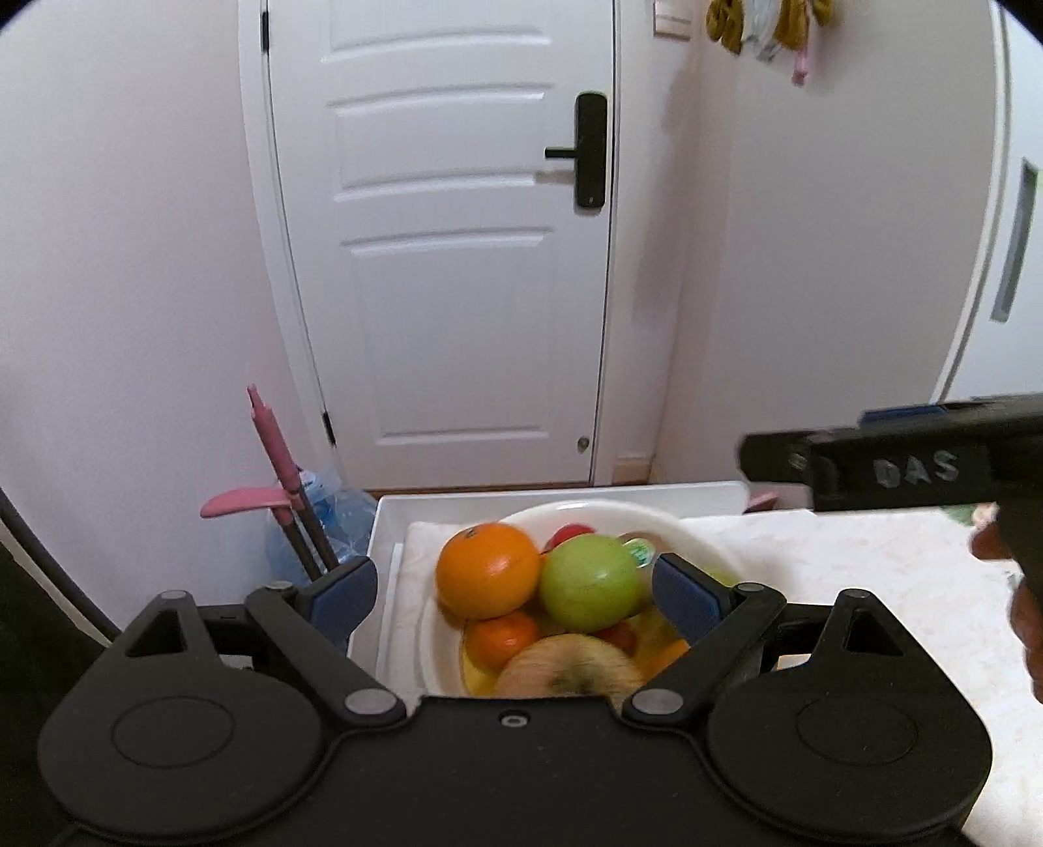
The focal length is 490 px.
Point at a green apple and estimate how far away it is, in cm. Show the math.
Pixel: (588, 580)
Edge pixels: (541, 602), (637, 563)
Size in the image = √((637 − 541)² + (602 − 563)²) = 104 px
Real size ≈ 5.4 cm
Distance = focal length × real size / size in the image = 490 × 5.4 / 104 = 25.4 cm
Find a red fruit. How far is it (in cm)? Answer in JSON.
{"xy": [620, 631], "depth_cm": 24.4}
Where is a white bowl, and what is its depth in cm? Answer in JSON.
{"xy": [440, 639], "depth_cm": 25.3}
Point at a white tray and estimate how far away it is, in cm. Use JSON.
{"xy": [708, 498], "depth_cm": 34.4}
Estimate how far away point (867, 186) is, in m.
0.427
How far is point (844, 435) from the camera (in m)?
0.113
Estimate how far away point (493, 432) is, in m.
1.382
